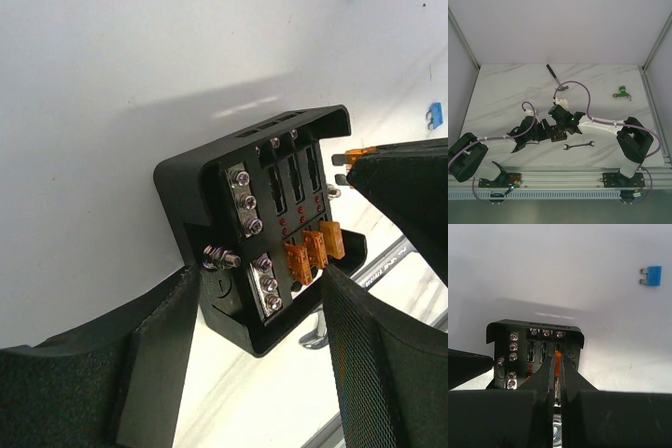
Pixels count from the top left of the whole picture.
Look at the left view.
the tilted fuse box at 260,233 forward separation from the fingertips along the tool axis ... 1 centimetre
